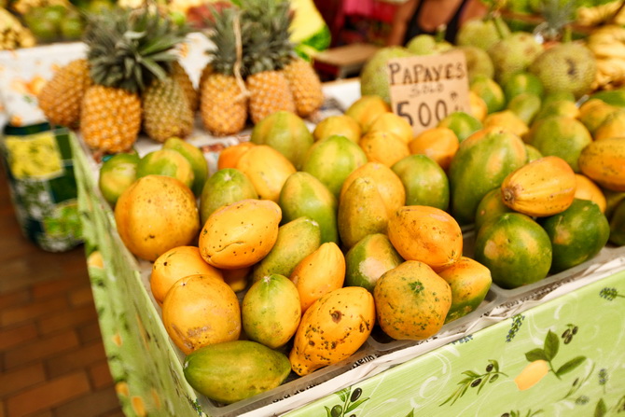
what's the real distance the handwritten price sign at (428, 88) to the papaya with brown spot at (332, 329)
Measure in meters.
Roughly 0.63 m.
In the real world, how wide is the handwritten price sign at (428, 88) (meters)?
Roughly 0.16 m.
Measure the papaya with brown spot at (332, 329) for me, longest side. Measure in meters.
Roughly 0.13 m.
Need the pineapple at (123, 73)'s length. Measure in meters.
Roughly 0.29 m.
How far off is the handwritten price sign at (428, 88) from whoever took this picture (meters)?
Roughly 1.20 m.
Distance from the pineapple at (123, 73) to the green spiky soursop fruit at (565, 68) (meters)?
Roughly 0.93 m.
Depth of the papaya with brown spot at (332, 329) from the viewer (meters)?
Roughly 0.75 m.
